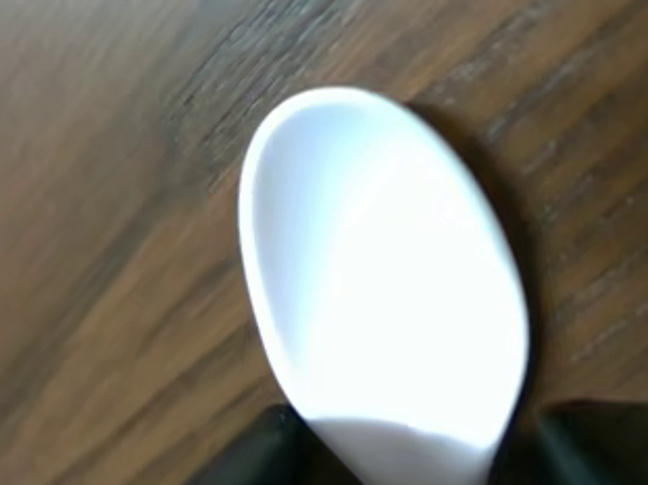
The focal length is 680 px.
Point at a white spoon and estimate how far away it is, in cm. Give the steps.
Pixel: (378, 263)
Opposite edges: (274, 367), (523, 299)
Size in pixels = √((523 - 274)² + (367 - 299)²) = 258 px
Real size ≈ 3.4 cm
Distance from the camera = focal length · real size / size in pixels = 680 · 3.4 / 258 = 9.0 cm
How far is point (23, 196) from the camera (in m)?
0.092
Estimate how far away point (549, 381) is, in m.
0.095
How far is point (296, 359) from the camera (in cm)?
8.8
